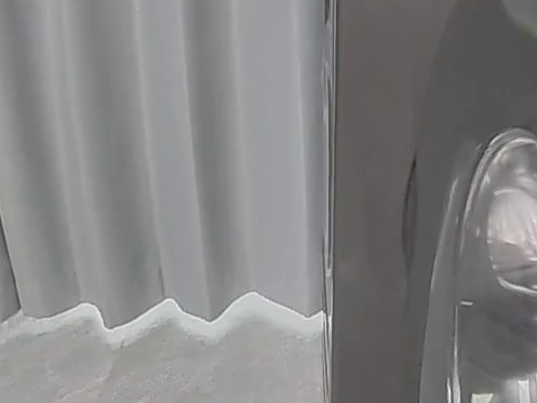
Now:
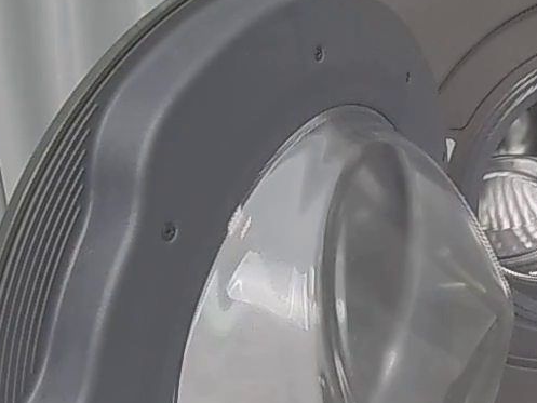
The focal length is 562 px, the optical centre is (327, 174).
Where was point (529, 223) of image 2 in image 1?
[534, 237]
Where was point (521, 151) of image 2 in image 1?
[527, 166]
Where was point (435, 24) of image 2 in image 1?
[444, 27]
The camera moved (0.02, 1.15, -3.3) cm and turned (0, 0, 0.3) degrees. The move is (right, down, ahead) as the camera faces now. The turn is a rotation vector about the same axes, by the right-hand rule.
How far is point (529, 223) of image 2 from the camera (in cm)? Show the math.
Same point in image 1: (534, 237)
Lens distortion: too large to triangulate
Depth by eye ≈ 86.7 cm
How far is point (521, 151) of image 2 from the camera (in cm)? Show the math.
Same point in image 1: (527, 166)
Lens distortion: too large to triangulate
Depth by eye ≈ 87.8 cm
